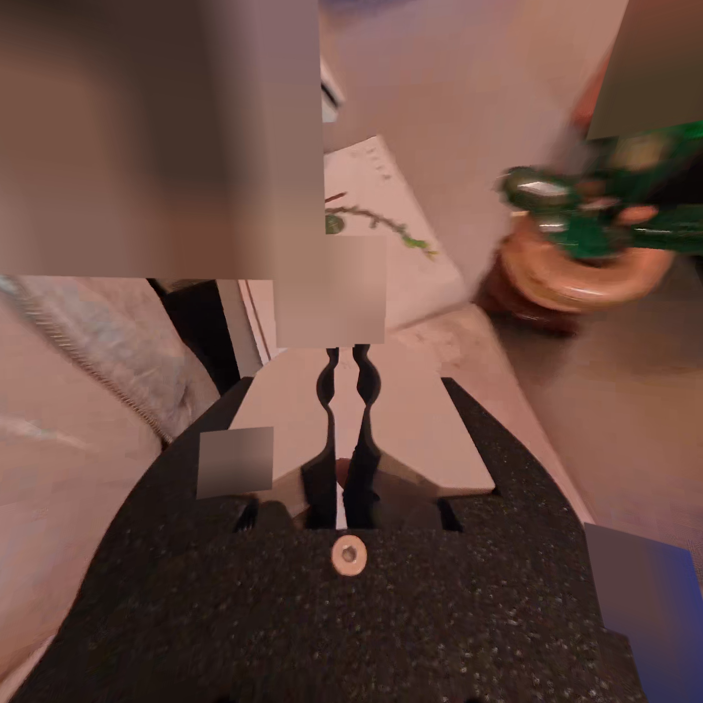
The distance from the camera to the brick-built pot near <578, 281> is seventeen centimetres.
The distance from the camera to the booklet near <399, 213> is twenty-seven centimetres.
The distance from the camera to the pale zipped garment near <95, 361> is eighteen centimetres.
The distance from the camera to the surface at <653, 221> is fourteen centimetres.
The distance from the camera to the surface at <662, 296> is twenty-three centimetres.
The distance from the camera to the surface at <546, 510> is six centimetres.
